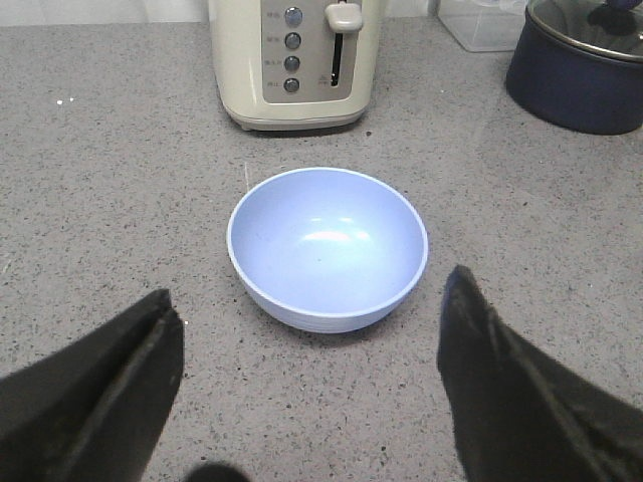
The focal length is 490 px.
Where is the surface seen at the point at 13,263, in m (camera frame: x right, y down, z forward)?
(-0.225, 0.031, 0.365)

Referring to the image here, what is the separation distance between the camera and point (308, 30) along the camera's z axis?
1.345 ft

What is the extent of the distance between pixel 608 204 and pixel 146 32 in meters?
0.55

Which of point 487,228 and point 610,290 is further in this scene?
point 487,228

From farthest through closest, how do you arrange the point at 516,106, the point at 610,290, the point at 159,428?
the point at 516,106
the point at 610,290
the point at 159,428

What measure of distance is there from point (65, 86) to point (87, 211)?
198 mm

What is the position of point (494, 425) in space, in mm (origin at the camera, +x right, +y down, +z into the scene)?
(30, 36, 88)

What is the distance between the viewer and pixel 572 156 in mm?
497

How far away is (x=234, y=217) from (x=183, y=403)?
0.12 meters

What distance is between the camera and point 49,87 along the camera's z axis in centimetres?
52.5

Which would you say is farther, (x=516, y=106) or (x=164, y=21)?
(x=164, y=21)

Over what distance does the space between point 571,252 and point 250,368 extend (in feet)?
0.89

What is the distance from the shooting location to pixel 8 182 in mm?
424

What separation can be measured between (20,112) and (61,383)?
1.672ft

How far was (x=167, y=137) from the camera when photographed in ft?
1.58

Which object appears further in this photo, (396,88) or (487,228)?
(396,88)

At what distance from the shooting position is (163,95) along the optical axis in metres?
0.53

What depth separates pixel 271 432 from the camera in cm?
29.3

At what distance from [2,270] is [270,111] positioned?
24.9 centimetres

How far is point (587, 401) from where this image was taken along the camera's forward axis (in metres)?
0.07

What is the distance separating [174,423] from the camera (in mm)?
292

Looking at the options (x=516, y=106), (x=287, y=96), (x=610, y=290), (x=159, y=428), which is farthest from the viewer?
(x=516, y=106)

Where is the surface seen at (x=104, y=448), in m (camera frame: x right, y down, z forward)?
(-0.034, 0.036, 0.079)
